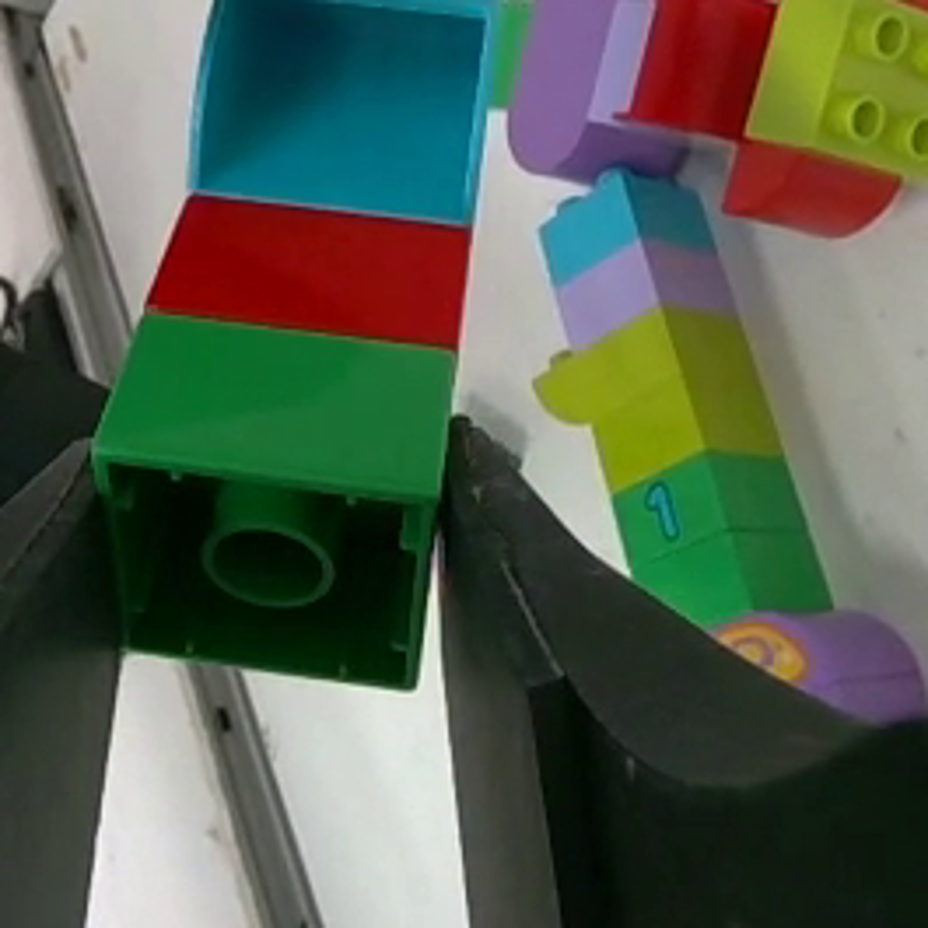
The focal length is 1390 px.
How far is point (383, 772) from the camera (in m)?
0.443
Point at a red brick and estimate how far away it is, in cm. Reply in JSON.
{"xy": [320, 271], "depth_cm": 14.2}
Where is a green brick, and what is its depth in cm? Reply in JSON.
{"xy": [274, 488], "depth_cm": 13.1}
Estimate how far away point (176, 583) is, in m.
0.141
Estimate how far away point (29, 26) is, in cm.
77.8
